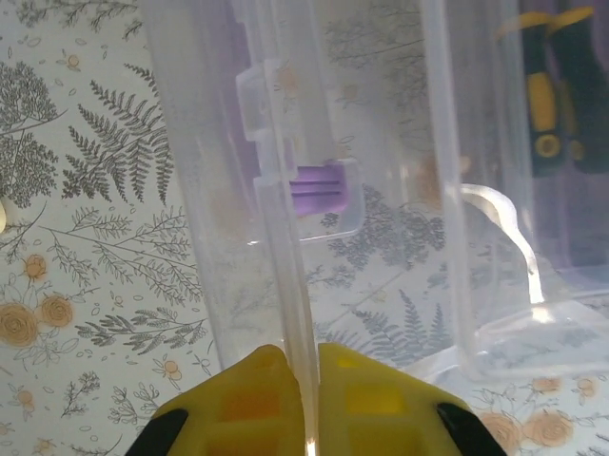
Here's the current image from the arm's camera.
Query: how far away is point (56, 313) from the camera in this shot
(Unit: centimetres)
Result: 29.9 centimetres
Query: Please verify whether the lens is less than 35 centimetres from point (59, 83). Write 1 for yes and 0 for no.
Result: 1
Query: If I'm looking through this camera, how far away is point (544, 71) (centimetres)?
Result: 23.2 centimetres
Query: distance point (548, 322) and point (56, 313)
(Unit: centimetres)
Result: 37.8 centimetres
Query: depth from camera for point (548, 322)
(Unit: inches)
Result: 10.3 inches
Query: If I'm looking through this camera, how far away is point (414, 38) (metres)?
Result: 0.237 metres
